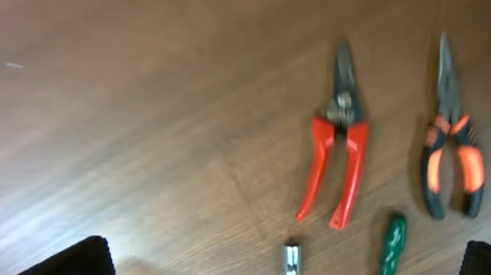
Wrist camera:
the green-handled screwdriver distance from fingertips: 0.251 meters
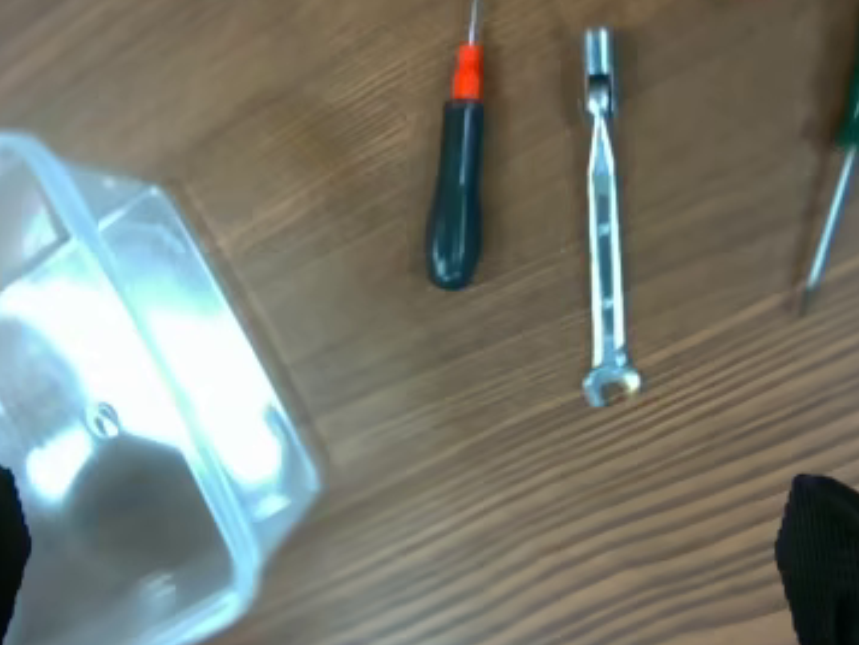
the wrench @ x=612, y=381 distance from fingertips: 0.232 meters
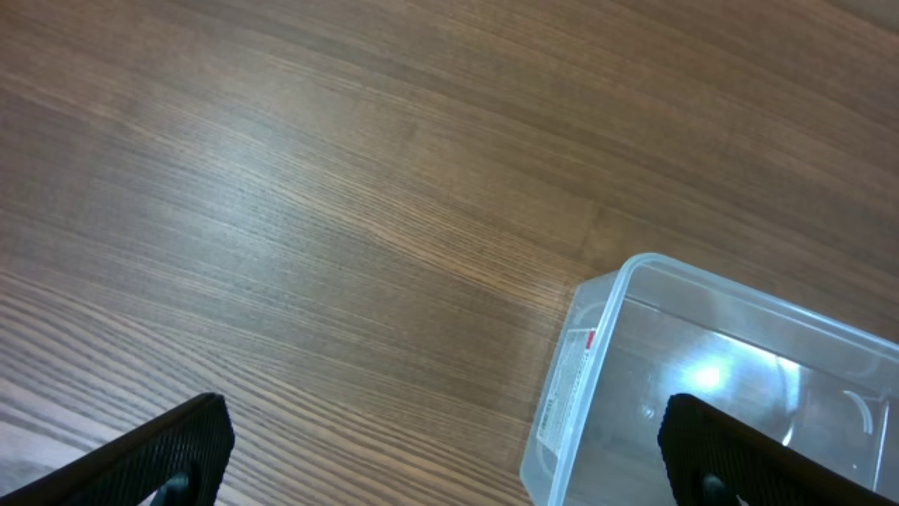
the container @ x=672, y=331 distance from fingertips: 0.331 meters
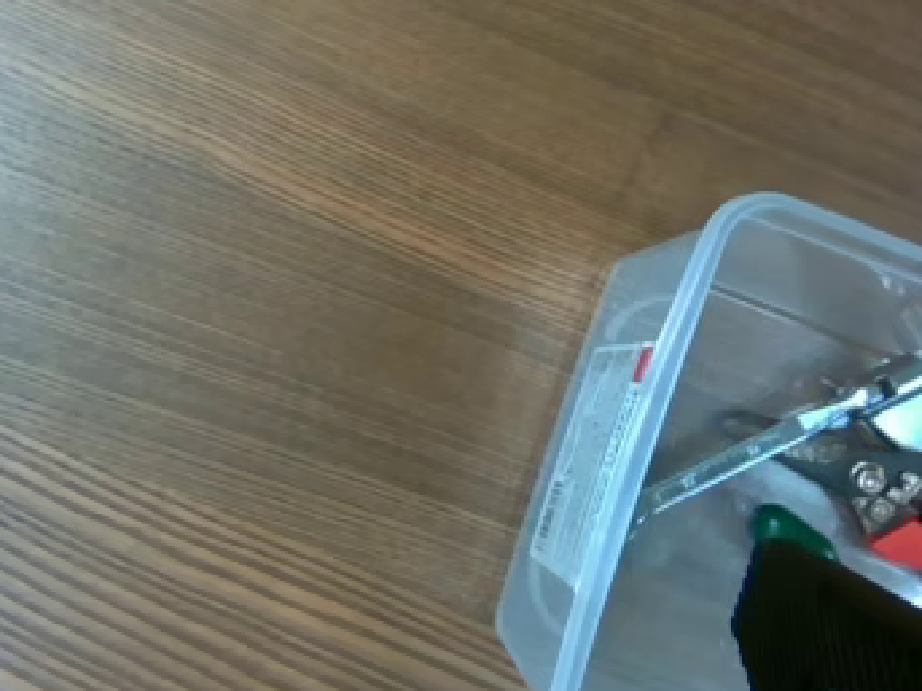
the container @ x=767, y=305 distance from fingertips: 0.316 meters
